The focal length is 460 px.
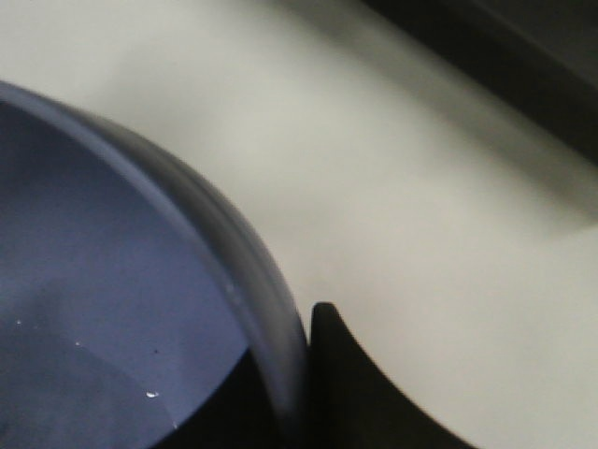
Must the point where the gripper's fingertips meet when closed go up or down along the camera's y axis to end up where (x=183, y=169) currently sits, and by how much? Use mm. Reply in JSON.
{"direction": "up", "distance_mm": 45}

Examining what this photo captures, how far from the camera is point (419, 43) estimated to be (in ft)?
0.819

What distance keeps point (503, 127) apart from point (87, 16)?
0.891 feet

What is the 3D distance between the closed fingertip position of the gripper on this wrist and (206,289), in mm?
39

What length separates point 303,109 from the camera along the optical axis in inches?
11.50

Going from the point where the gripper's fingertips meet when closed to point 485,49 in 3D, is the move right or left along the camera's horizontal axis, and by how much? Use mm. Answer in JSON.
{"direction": "right", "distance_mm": 72}

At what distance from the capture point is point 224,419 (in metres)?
0.068

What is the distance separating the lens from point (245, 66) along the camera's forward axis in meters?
0.288

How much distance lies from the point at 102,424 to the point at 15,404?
0.032m

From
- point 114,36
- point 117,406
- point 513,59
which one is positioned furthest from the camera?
point 114,36

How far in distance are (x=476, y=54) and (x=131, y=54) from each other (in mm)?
226

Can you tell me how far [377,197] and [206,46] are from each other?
14.8 centimetres

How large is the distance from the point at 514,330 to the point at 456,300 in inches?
1.86

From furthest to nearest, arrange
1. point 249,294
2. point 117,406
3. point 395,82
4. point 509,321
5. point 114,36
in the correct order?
point 509,321 → point 114,36 → point 395,82 → point 117,406 → point 249,294

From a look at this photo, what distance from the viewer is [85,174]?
0.142 m

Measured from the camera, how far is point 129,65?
31.6 cm

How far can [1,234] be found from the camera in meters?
0.152

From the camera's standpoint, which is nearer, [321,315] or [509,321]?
[321,315]

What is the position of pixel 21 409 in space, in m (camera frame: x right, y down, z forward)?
(-0.096, 0.066, 0.156)

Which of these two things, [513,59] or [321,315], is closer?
[321,315]

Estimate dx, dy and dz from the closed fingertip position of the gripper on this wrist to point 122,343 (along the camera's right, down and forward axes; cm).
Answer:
(-6.1, 1.2, 3.8)

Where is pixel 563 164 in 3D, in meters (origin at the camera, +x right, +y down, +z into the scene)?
(0.148, -0.029, 0.262)

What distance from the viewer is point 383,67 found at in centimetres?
26.2

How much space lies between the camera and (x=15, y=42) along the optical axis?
33.6cm

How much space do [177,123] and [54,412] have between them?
0.715 feet

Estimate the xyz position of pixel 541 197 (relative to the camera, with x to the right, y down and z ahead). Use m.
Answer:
(0.143, -0.010, 0.277)

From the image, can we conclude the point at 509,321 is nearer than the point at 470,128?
No
